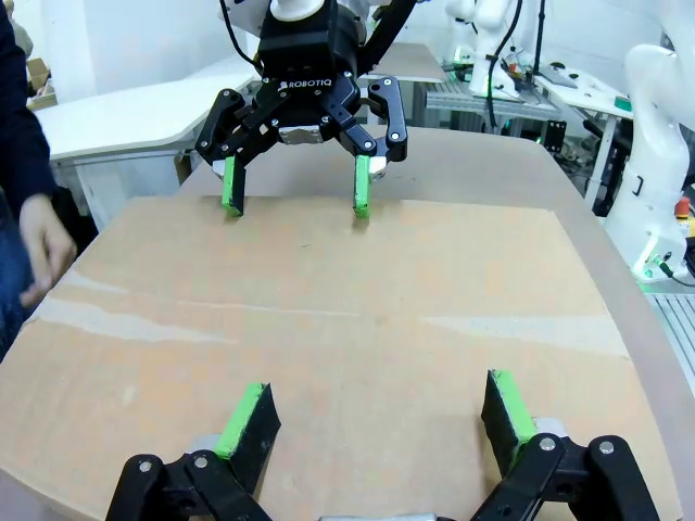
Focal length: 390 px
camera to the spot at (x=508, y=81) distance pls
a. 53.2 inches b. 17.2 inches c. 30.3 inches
a
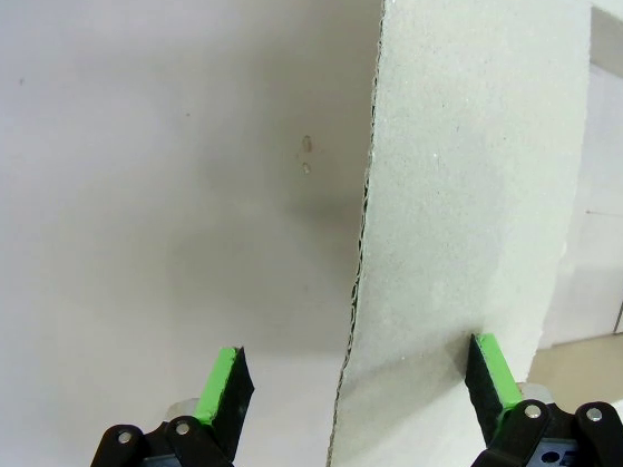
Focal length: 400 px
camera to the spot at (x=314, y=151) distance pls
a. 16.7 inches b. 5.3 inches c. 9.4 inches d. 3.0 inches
c
